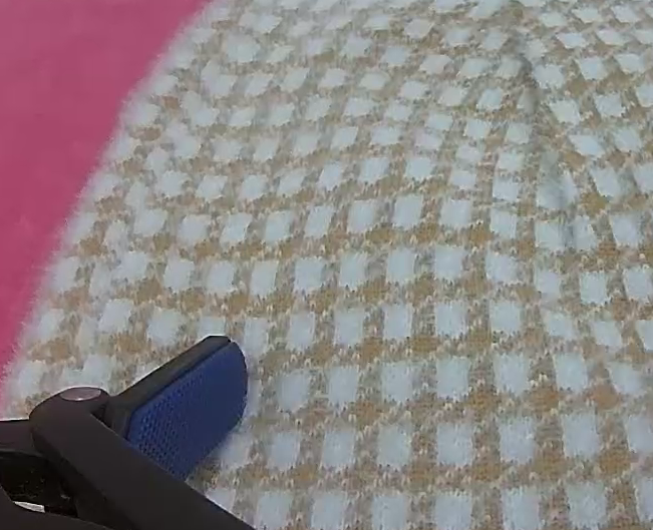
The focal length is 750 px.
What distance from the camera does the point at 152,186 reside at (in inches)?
7.46

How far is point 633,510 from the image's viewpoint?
118 mm

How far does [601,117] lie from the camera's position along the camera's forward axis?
0.604 feet

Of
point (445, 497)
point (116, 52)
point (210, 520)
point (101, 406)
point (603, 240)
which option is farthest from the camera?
point (116, 52)

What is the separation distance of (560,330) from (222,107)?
4.53 inches

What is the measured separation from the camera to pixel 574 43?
202 millimetres

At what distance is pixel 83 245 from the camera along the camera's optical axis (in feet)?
0.579

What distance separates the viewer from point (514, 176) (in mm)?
178

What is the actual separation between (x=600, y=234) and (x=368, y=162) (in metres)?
0.059

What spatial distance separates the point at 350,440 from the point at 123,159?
0.102 m

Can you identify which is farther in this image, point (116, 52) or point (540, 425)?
point (116, 52)

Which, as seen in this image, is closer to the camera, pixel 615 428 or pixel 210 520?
pixel 210 520

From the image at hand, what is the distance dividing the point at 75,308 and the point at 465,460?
92 mm

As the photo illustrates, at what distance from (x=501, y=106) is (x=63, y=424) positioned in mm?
145

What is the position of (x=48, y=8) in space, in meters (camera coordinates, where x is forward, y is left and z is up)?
(0.347, 0.145, 0.122)

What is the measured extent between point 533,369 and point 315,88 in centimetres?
10.9

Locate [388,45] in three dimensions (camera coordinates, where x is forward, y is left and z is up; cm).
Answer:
(21.9, -1.8, 6.5)

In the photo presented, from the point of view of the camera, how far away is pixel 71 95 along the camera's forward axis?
292mm

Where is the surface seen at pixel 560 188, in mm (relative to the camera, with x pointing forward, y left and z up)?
(173, -55, 18)

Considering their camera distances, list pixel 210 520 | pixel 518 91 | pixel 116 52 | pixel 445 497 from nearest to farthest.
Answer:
pixel 210 520
pixel 445 497
pixel 518 91
pixel 116 52

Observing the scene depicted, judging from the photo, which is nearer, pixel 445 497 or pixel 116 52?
pixel 445 497

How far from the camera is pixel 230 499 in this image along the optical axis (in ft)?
0.435

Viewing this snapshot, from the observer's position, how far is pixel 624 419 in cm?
12.8
